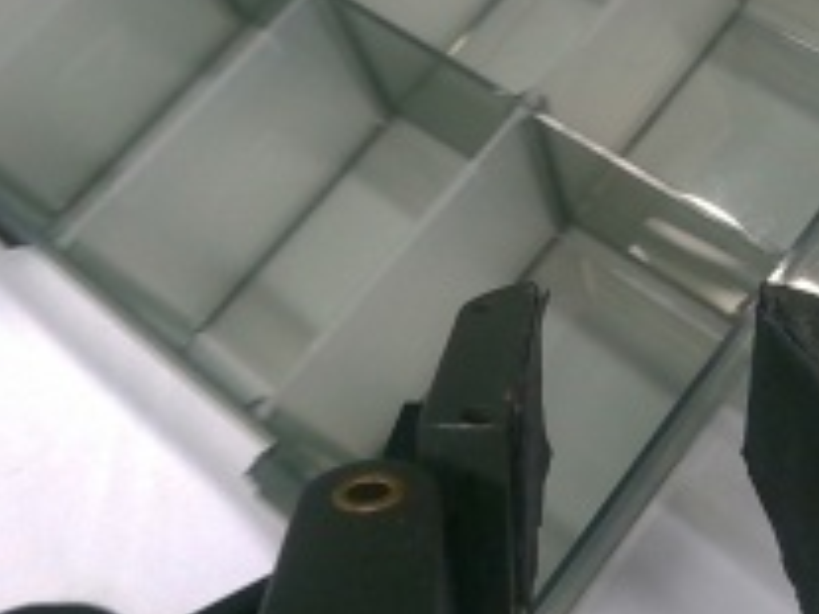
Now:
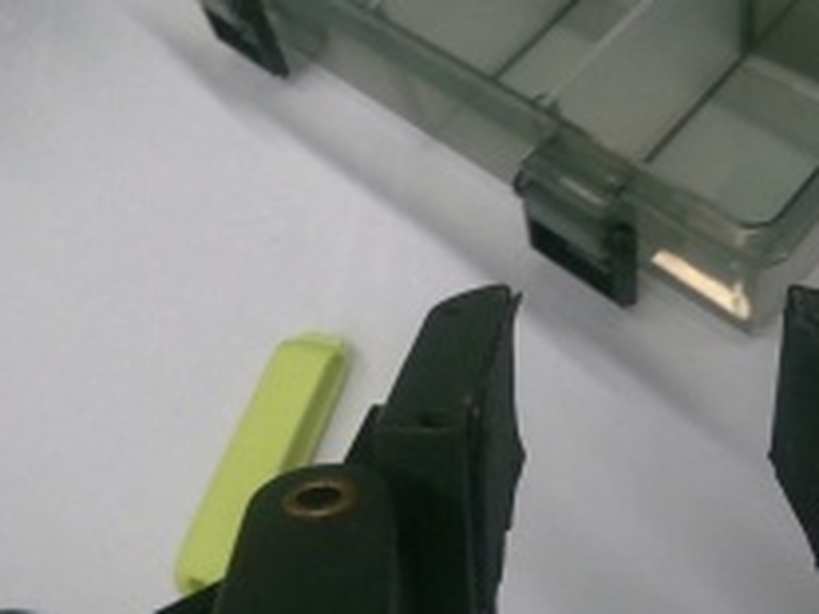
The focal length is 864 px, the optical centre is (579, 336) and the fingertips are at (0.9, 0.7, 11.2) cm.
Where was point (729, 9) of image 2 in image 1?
[531, 189]
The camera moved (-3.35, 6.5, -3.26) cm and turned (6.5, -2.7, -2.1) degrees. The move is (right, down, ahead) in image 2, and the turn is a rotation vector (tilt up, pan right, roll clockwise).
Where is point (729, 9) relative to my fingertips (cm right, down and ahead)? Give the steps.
In image 1: (531, 189)
Lens distortion: small
Without the rotation = (531, 189) rotated by (-6.5, 2.7, 2.1) degrees = (576, 288)
Disparity in y = 288 - 9 = 279 px
Pixels from centre = 288 - 336 = -48 px
Depth = (focal length · move down - pixels from centre · move ahead) / disparity = (864 · 6.5 - (-48) · (-3.26)) / 279 = (5616 - 156.48) / 279 = 5459.52 / 279 = 19.6 cm
Right of the camera = (x - centre x) · depth / focal length = (729 - 579) · 19.6 / 864 = 3.4 cm
Down from the camera = (y - centre y) · depth / focal length = (9 - 336) · 19.6 / 864 = -7.4 cm
From the fingertips = (right, down, depth) - fingertips = (3.4, -7.4, 19.6) - (0.9, 0.7, 11.2) = (2.5, -8.1, 8.4) cm
Between the fingers? no
